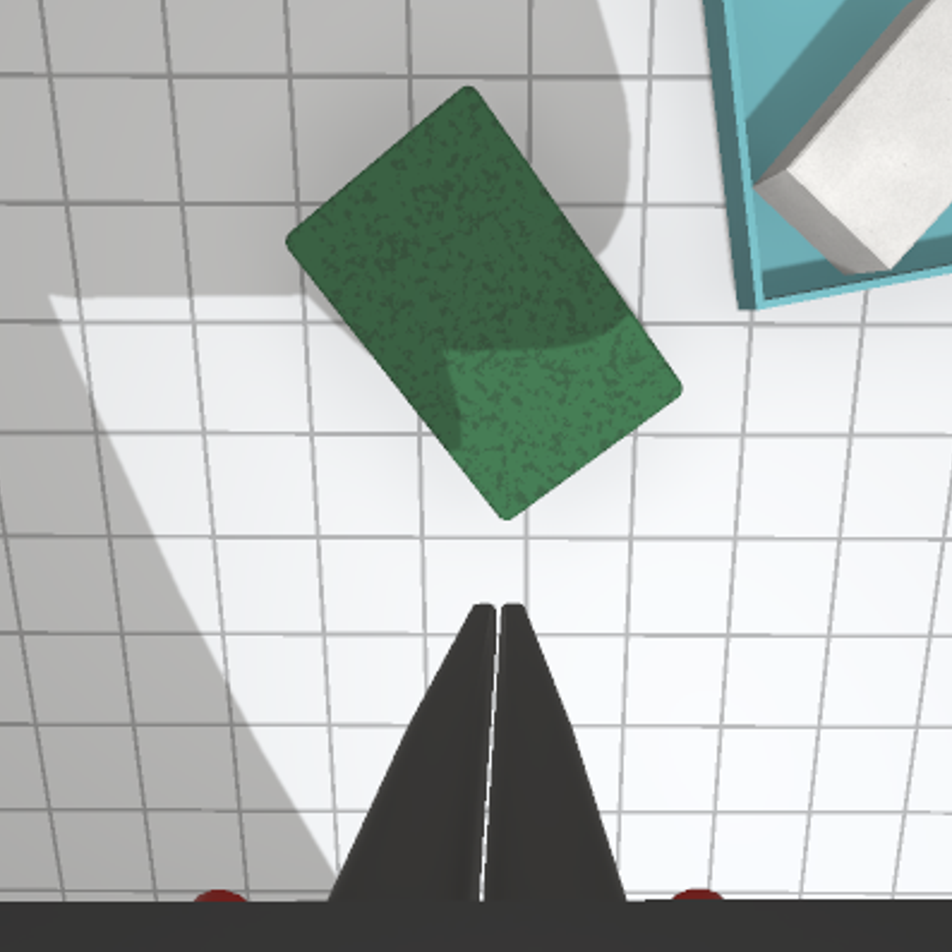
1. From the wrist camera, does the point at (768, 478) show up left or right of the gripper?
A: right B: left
A
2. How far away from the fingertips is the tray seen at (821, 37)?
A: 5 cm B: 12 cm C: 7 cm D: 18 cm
D
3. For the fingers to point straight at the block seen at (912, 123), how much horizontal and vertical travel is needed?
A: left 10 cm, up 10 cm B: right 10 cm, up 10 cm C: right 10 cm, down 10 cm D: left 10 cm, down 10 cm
B
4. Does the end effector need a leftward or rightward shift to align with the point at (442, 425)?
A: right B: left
B
